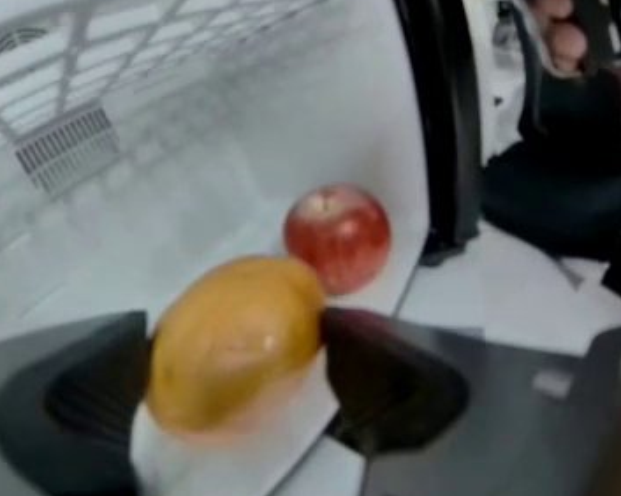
Give the pixel coordinates of a red apple. If it isn't there, say N/A.
(x=338, y=236)
closer one? the surface at (x=115, y=160) / the surface at (x=266, y=319)
Answer in a sentence.
In this photo, of the surface at (x=115, y=160) and the surface at (x=266, y=319), the one closer to the camera is the surface at (x=266, y=319).
Locate any fruit and estimate the distance from the camera (cm). If it isn't there, say N/A.
(x=233, y=349), 8.1 cm
